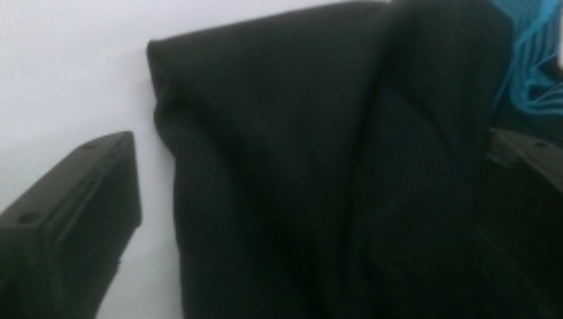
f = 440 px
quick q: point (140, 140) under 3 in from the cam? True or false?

false

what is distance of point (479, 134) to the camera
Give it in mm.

169 mm

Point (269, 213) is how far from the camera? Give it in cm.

13.1 cm

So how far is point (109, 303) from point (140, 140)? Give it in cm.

5.6 cm

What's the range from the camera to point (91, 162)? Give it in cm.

8.2 cm

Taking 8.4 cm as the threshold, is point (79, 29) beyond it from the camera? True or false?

true

